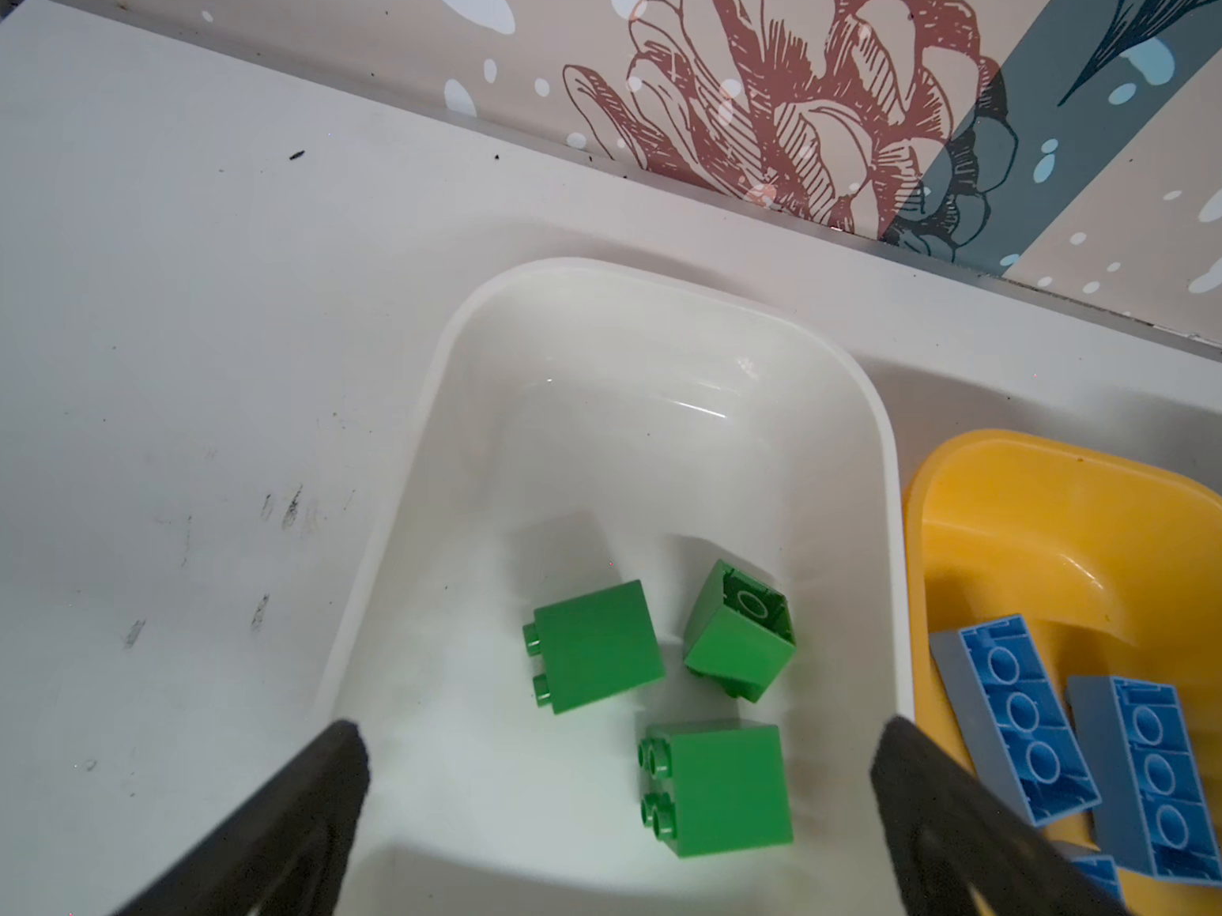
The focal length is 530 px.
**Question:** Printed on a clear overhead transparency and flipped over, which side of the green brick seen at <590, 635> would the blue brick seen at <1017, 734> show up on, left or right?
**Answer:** left

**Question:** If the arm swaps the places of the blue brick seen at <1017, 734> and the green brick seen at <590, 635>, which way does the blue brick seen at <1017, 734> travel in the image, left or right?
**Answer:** left

